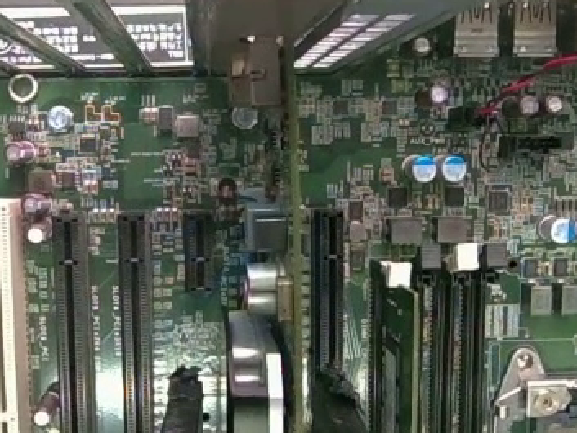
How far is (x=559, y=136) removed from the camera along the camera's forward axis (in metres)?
0.216

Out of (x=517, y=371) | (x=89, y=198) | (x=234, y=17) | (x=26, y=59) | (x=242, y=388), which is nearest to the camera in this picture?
(x=234, y=17)

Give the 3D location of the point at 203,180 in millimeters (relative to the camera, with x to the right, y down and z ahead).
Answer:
(-28, -12, 205)

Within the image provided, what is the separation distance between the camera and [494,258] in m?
0.202

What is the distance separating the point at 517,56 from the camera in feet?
0.657

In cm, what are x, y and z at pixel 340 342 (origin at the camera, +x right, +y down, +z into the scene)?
(1.7, 4.1, 21.3)

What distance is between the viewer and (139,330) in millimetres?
207

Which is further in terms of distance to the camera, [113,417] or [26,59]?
[113,417]

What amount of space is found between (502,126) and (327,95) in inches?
2.25

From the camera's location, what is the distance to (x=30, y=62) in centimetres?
18.2

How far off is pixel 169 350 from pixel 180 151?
0.065 meters

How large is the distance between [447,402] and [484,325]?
0.094 ft

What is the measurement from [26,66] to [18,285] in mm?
68

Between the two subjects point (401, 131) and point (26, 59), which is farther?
point (401, 131)

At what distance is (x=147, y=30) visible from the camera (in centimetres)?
19.9

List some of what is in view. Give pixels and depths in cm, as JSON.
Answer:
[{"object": "green motherboard", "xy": [178, 290], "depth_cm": 20.8}]

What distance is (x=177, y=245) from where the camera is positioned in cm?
20.6

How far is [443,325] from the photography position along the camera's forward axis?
21.7 cm
